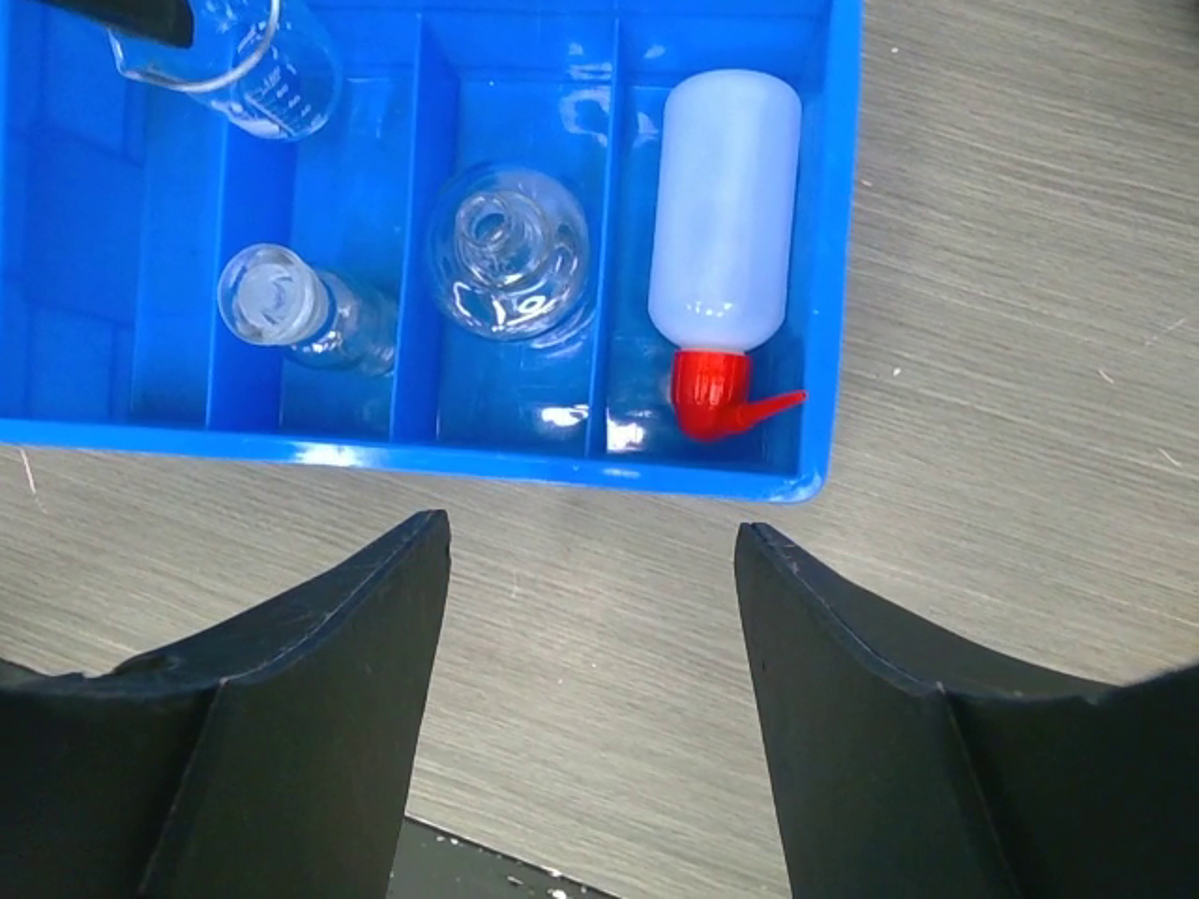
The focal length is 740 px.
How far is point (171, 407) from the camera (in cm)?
37.6
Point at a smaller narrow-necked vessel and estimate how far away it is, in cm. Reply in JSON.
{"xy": [291, 309], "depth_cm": 27.4}
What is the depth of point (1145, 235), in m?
0.34
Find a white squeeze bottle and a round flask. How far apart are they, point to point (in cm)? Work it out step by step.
White squeeze bottle: at (725, 186), depth ≈ 29.7 cm
Round flask: at (504, 253), depth ≈ 29.3 cm
Gap in the image plane ≈ 9.4 cm
Depth gap = 29.7 - 29.3 = 0.4 cm
Straight-line distance = √(gap in the image plane² + depth gap²) = √(9.4² + 0.4²) = 9.4 cm
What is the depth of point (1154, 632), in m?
0.34
